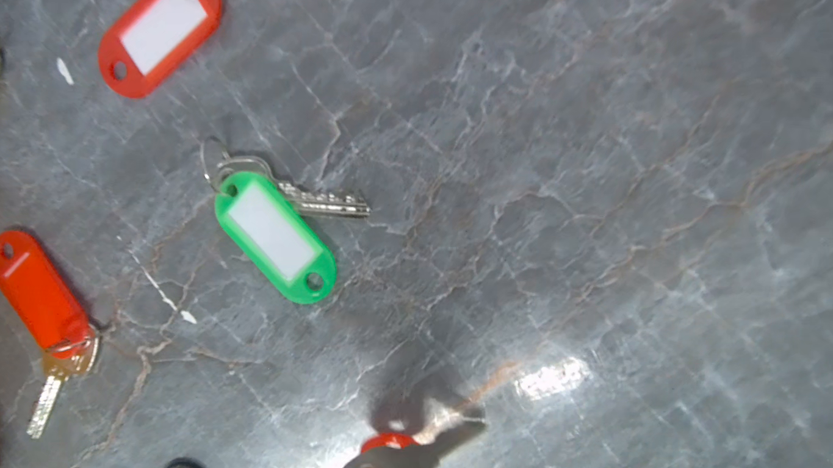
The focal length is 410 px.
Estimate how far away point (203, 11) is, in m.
0.132
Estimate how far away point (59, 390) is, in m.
0.157
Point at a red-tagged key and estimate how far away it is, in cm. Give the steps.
Pixel: (165, 26)
Edges: (134, 4), (187, 56)
Size in the image = √((187 − 134)² + (56 − 4)²) = 74 px
Physical size ≈ 2.4 cm
Depth = focal length × physical size / size in the image = 410 × 2.4 / 74 = 13.3 cm
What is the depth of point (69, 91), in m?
0.143
